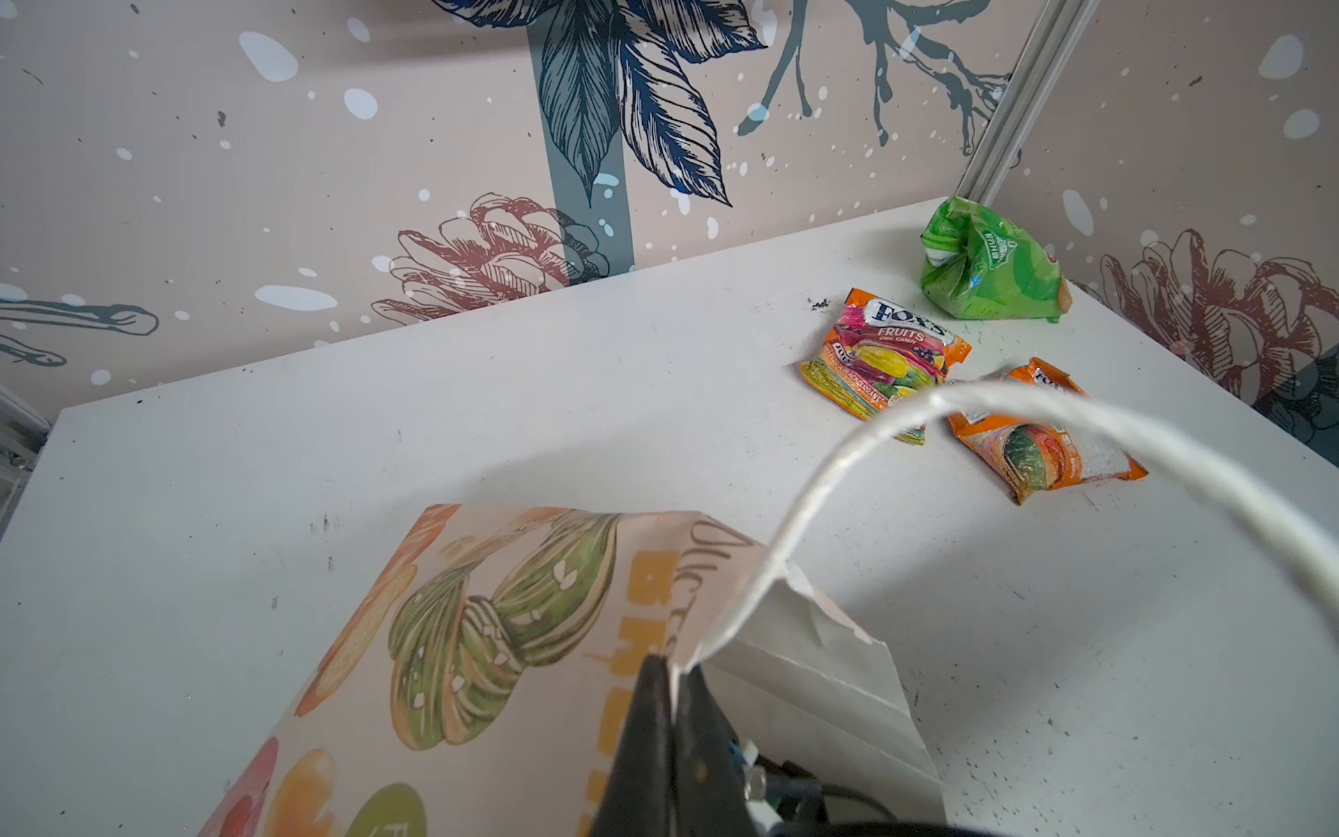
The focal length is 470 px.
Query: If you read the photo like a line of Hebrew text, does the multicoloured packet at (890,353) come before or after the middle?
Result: before
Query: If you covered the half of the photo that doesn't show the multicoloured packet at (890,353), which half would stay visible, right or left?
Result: right
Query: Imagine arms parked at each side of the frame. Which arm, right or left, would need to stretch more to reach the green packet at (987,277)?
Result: left
